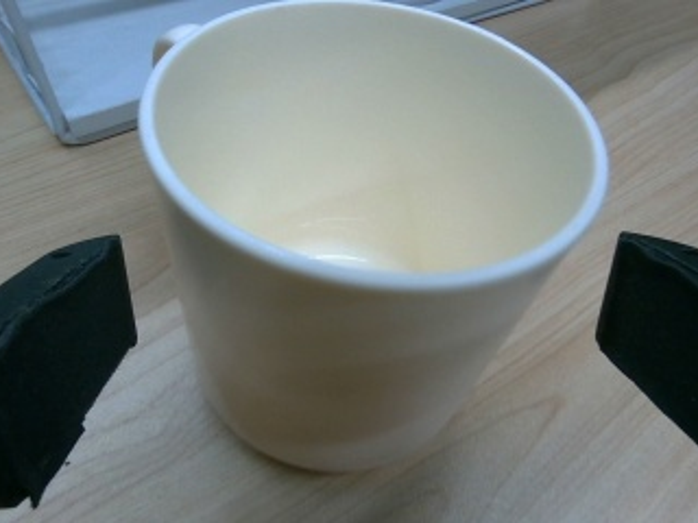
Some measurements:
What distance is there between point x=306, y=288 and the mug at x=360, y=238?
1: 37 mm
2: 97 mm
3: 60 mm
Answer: 2: 97 mm
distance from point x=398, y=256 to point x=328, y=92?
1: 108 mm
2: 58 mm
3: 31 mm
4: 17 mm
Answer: 2: 58 mm
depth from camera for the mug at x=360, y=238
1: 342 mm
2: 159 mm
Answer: 2: 159 mm
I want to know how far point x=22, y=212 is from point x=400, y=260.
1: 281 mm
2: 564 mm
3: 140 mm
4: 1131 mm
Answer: 3: 140 mm
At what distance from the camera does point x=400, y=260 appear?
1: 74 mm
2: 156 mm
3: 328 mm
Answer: 2: 156 mm
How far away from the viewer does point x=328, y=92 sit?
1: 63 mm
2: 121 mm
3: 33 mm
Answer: 2: 121 mm
